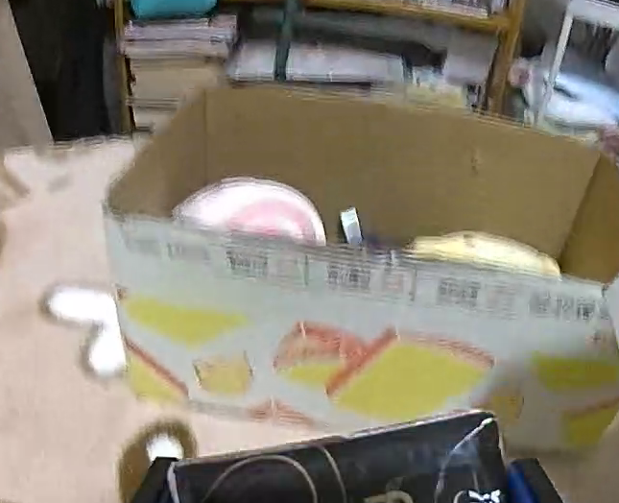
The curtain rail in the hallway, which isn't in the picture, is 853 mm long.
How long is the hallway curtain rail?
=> 853 mm
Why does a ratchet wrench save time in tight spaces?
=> It turns the fastener in one direction and swings back freely, so you don't have to lift it off and reposition it.
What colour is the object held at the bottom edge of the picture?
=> Mostly black
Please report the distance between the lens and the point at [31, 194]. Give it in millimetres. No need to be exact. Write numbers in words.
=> Four hundred forty-two millimetres
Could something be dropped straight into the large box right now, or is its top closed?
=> Its top is open, so something could be dropped straight in.
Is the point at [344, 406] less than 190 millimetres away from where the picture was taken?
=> No
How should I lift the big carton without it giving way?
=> Support it from underneath with both hands rather than pulling on its thin upper edges.
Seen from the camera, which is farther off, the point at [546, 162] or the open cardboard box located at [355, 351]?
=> The point at [546, 162]
